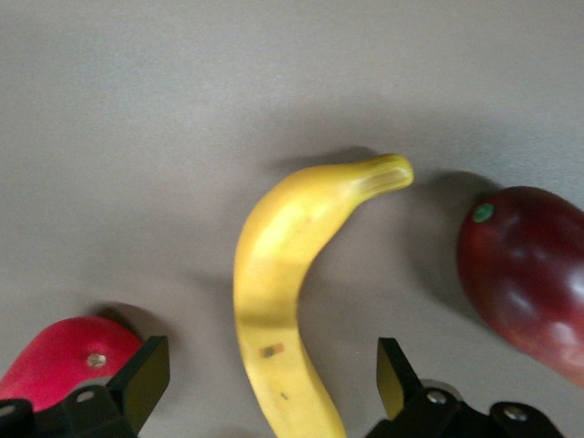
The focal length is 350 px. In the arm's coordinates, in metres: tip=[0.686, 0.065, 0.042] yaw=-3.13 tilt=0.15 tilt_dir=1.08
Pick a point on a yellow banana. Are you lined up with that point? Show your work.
Yellow banana: at (278, 292)
Going straight down, the gripper lands at: (275, 346)
Offset right in the image: about 0.002 m
Offset up in the image: about 0.028 m
Image right, in the arm's axes = (cos(yaw), sin(yaw)) = (cos(-3.13), sin(-3.13)) = (-1.000, -0.012)
Image up, in the arm's axes = (-sin(yaw), cos(yaw)) = (0.012, -1.000)
Move = offset right * image right + offset up * image up = 0.002 * (-1.000, -0.012) + 0.028 * (0.012, -1.000) = (-0.002, -0.028) m
New position = tip + move = (0.686, 0.065) + (-0.002, -0.028) = (0.684, 0.037) m
Length of the move = sqrt((-0.002)^2 + (-0.028)^2) = 0.028 m
Lined up (within 0.02 m)? 0.028 >= 0.02, so no
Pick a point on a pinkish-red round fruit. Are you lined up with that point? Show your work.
Pinkish-red round fruit: at (55, 360)
Going straight down, the gripper lands at: (275, 346)
Offset right in the image: about -0.104 m
Offset up in the image: about -0.003 m
Image right, in the arm's axes = (cos(yaw), sin(yaw)) = (cos(-3.13), sin(-3.13)) = (-1.000, -0.012)
Image up, in the arm's axes = (-sin(yaw), cos(yaw)) = (0.012, -1.000)
Move = offset right * image right + offset up * image up = -0.104 * (-1.000, -0.012) + (-0.003) * (0.012, -1.000) = (0.104, 0.004) m
New position = tip + move = (0.686, 0.065) + (0.104, 0.004) = (0.790, 0.069) m
Length of the move = sqrt(0.104^2 + 0.004^2) = 0.104 m
Lined up (within 0.02 m)? 0.104 >= 0.02, so no
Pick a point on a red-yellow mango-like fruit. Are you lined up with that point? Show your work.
Red-yellow mango-like fruit: at (529, 274)
Going straight down, the gripper lands at: (275, 346)
Offset right in the image: about 0.105 m
Offset up in the image: about 0.045 m
Image right, in the arm's axes = (cos(yaw), sin(yaw)) = (cos(-3.13), sin(-3.13)) = (-1.000, -0.012)
Image up, in the arm's axes = (-sin(yaw), cos(yaw)) = (0.012, -1.000)
Move = offset right * image right + offset up * image up = 0.105 * (-1.000, -0.012) + 0.045 * (0.012, -1.000) = (-0.104, -0.046) m
New position = tip + move = (0.686, 0.065) + (-0.104, -0.046) = (0.582, 0.019) m
Length of the move = sqrt((-0.104)^2 + (-0.046)^2) = 0.114 m
Lined up (within 0.02 m)? 0.114 >= 0.02, so no
